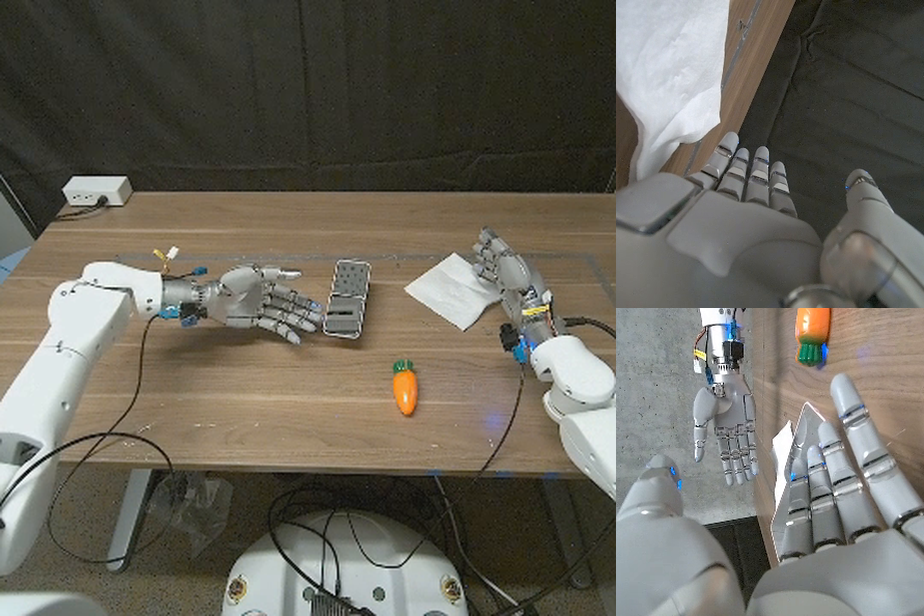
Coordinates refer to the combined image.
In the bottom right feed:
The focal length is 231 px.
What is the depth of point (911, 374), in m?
0.169
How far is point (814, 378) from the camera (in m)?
0.331
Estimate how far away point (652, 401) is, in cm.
80.9
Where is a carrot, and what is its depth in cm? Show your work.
Position in the image: (813, 319)
Edge pixels: (795, 333), (829, 333)
Span in pixels = 829 - 795 = 34 px
Real span ≈ 3.9 cm
Depth = focal length · real span / span in pixels = 231 · 3.9 / 34 = 26.5 cm
